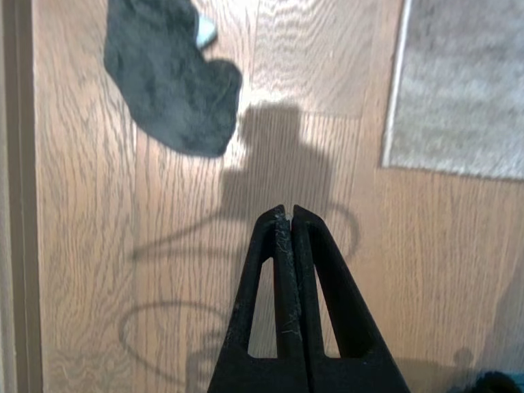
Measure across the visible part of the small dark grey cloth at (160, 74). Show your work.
Real size ≈ 13.7 cm
Opposite edges: (109, 74), (241, 74)
Apparent size = 241 - 109 = 132 px
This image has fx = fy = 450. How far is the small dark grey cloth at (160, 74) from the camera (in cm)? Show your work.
Distance from the camera = focal length · real size / apparent size = 450 · 13.7 / 132 = 46.7 cm
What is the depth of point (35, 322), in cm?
55.0
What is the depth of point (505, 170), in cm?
51.4
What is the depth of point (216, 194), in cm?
52.7
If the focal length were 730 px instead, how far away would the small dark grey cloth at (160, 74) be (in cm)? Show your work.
Distance from the camera = focal length · real size / apparent size = 730 · 13.7 / 132 = 75.8 cm
